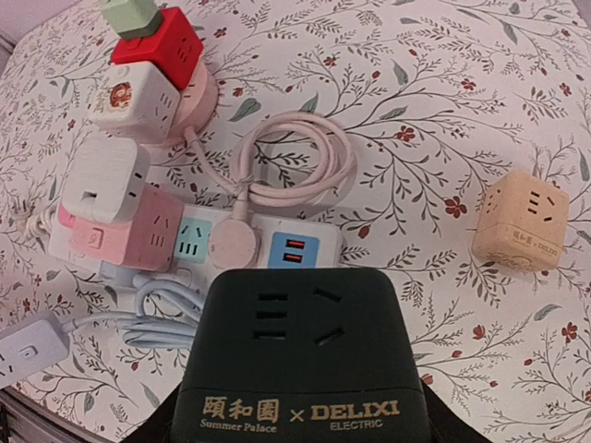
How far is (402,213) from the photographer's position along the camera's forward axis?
24.4 centimetres

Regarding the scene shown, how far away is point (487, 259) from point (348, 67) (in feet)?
0.71

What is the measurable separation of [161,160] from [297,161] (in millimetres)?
141

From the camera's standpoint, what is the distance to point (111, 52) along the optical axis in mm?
355

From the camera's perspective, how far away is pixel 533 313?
206 millimetres

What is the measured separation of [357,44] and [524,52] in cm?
19.4

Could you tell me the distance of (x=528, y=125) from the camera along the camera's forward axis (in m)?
0.24

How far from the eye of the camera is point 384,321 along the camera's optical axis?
74 millimetres

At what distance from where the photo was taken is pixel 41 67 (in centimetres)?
40.0

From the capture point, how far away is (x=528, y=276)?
0.698ft

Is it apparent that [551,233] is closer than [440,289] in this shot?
Yes

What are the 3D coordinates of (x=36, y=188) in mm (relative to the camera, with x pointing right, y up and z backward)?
(-359, 43, -330)

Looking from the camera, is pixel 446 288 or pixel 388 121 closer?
pixel 446 288

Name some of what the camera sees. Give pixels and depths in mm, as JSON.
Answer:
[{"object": "round pink plug", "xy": [236, 245], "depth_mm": 216}, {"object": "dark green cube adaptor", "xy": [300, 351], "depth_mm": 67}, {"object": "beige cube", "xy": [520, 224], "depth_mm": 173}]

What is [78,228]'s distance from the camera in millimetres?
190

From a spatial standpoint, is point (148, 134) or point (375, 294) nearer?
point (375, 294)

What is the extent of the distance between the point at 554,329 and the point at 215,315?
0.28 m

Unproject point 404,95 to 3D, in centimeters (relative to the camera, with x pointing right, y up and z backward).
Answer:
(9.8, 11.5, -26.4)
